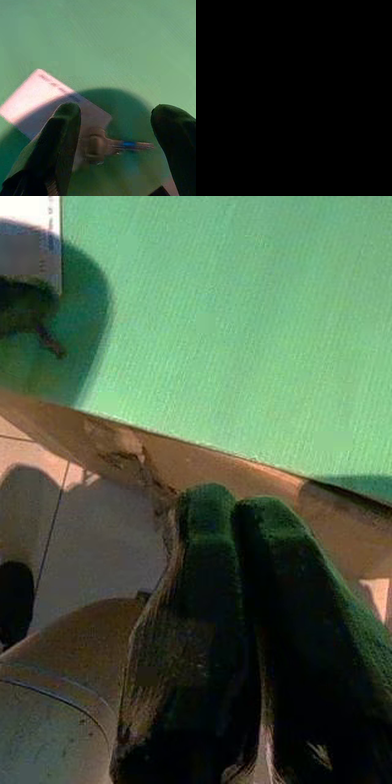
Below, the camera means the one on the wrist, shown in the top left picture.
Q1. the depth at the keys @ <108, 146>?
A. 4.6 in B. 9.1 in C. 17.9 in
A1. A

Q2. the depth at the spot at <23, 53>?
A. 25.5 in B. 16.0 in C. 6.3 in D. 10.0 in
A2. C

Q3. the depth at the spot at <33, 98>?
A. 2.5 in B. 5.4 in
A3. B

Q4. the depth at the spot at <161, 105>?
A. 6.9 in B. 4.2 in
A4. B

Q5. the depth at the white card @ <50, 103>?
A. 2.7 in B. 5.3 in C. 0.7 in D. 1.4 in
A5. B

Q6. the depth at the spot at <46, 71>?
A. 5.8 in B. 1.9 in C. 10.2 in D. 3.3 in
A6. A

